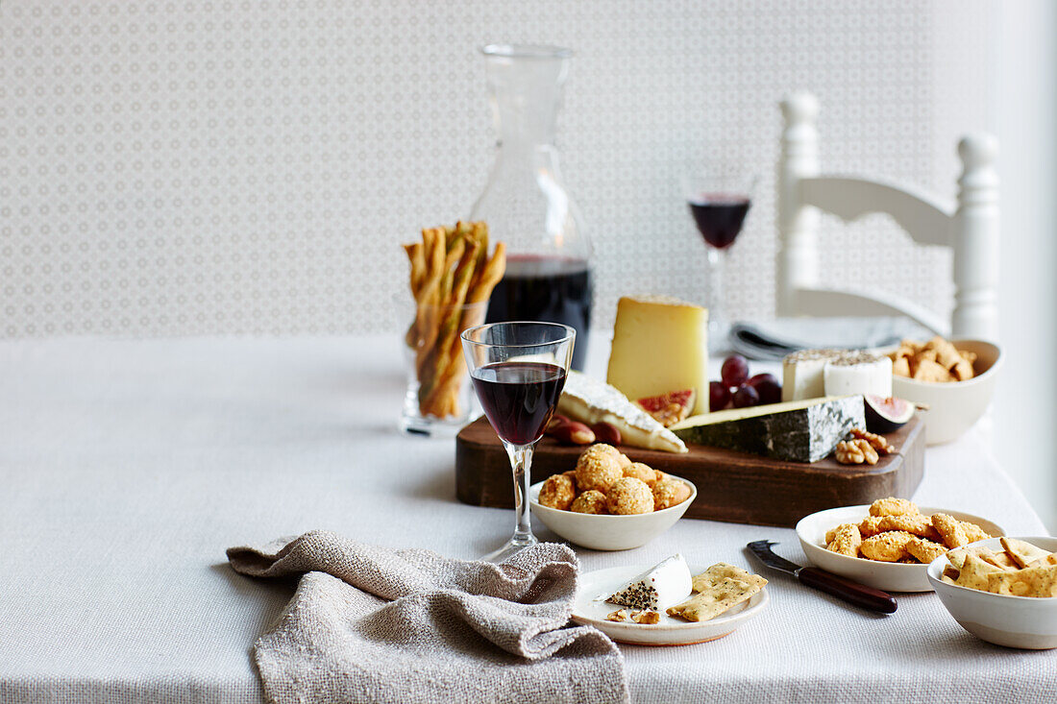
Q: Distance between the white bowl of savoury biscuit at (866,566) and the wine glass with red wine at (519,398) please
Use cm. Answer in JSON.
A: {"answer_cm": 22.6}
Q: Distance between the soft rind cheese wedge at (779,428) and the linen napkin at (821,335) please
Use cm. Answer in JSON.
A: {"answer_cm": 49.9}
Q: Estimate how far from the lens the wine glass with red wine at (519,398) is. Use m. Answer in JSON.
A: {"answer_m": 0.974}
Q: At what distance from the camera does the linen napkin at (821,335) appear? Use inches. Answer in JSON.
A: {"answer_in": 61.3}
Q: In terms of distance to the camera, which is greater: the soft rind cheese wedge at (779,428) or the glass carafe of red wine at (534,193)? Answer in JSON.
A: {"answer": "glass carafe of red wine"}
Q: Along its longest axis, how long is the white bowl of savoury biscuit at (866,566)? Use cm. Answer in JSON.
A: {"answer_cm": 11.9}
